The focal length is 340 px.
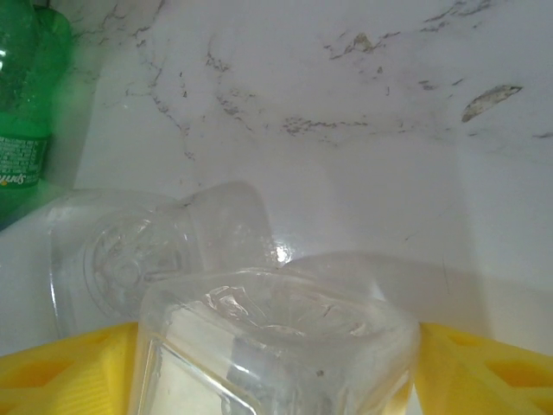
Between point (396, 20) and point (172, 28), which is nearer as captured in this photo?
point (396, 20)

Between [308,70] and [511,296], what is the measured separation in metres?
0.092

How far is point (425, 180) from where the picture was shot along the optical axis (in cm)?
9.7

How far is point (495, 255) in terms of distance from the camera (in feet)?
0.289

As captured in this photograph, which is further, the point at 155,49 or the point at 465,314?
the point at 155,49

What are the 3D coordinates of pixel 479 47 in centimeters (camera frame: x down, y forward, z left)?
(-4.4, 9.1, -5.5)

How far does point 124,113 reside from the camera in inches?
6.76

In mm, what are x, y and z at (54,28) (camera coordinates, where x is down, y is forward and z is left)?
(-98, 180, 119)

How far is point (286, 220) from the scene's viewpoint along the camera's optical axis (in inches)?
4.76

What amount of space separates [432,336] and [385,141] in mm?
56

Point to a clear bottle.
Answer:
[276, 337]

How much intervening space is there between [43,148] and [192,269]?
13.5cm

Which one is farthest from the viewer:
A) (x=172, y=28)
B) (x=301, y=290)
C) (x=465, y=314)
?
(x=172, y=28)

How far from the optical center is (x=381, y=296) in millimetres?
103

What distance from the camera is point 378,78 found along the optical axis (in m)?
0.106

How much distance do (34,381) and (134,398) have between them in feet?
0.082

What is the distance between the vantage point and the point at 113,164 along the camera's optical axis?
0.176 meters

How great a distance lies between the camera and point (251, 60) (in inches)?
5.16
